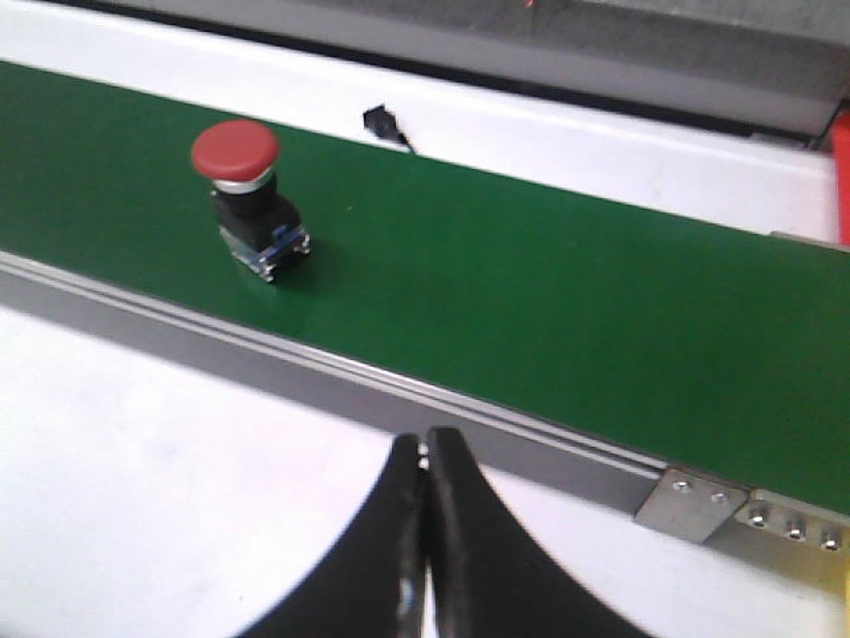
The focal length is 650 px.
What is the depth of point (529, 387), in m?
0.296
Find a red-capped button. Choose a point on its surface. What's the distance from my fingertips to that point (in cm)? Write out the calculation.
Where the fingertips would meet: at (437, 483), depth ≈ 11.7 cm
Red-capped button: at (234, 152), depth ≈ 26.8 cm
Forward = object depth - fingertip depth = 26.8 - 11.7 = 15.1 cm
Right of the fingertips ≈ -7.9 cm
Down from the fingertips ≈ -9.4 cm
Distance = √(forward² + right² + down²) = √(15.1² + (-7.9)² + (-9.4)²) = 19.5 cm
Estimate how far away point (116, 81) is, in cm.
55.6
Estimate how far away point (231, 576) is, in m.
0.318
